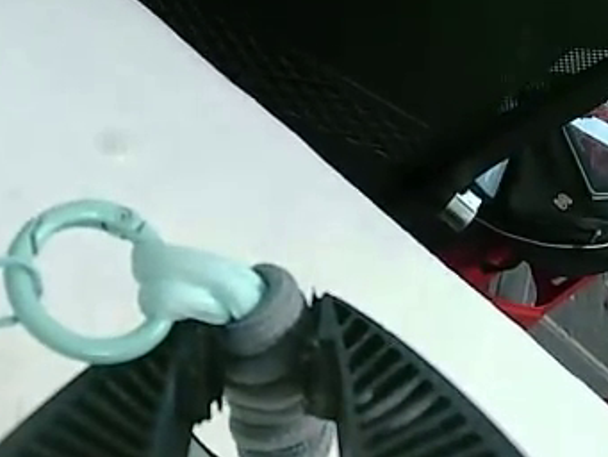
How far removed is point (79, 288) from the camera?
1.196 feet

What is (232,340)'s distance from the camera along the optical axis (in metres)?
0.13

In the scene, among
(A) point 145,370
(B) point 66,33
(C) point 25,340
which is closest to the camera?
(A) point 145,370

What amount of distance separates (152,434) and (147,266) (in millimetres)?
32

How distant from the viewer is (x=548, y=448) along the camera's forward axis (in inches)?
19.64

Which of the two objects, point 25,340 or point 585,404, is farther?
point 585,404

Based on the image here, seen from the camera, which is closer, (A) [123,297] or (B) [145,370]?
(B) [145,370]

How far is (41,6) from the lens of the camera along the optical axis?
44.0cm

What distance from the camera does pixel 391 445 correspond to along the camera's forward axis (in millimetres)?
101

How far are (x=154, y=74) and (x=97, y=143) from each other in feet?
0.23

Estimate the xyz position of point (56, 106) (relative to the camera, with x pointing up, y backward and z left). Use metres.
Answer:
(0.063, -0.410, 0.127)

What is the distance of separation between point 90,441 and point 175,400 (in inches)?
0.60

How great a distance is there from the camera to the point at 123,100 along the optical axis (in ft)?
1.44

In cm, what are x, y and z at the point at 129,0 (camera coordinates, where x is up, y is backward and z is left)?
(13.9, -48.6, 10.7)

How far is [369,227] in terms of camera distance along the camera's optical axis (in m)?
0.51

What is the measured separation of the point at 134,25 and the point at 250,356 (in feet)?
1.27

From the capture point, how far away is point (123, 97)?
0.44 m
